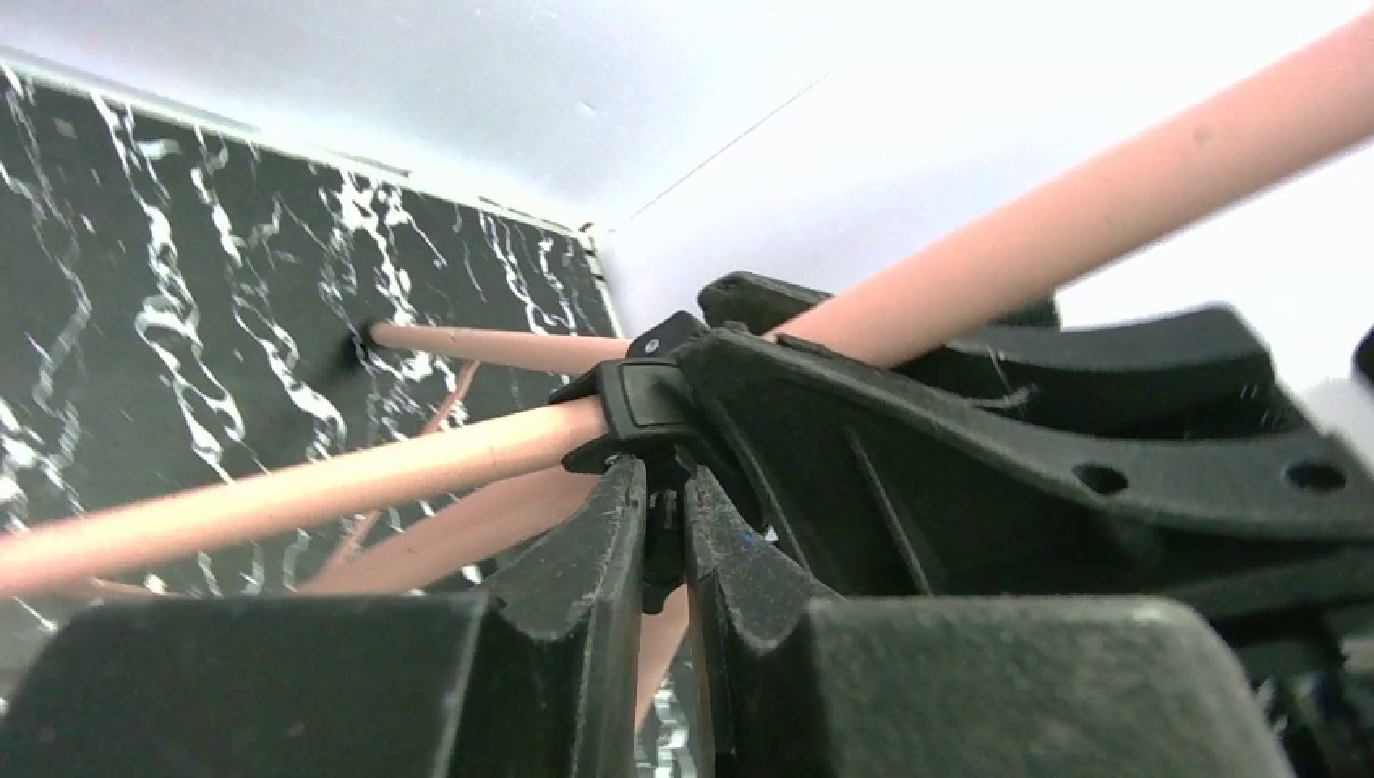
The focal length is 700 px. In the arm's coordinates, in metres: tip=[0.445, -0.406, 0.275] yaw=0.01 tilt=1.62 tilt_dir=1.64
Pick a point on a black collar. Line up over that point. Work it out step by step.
Black collar: at (635, 407)
Going straight down, the gripper lands at: (663, 479)
Gap right in the picture ≈ -0.018 m
Gap up in the picture ≈ 0.003 m
Picture right, in the arm's axes = (cos(yaw), sin(yaw)) = (cos(0.01), sin(0.01)) = (1.000, 0.010)
Picture up, in the arm's axes = (-sin(yaw), cos(yaw)) = (-0.010, 1.000)
Move = gap right × picture right + gap up × picture up = -0.018 × (1.000, 0.010) + 0.003 × (-0.010, 1.000) = (-0.018, 0.003) m
Goal = tip + move = (0.445, -0.406) + (-0.018, 0.003) = (0.427, -0.403) m
Length of the move = √((-0.018)² + 0.003²) = 0.018 m
Lined up already (within 0.02 m)? 0.018 < 0.02, so yes
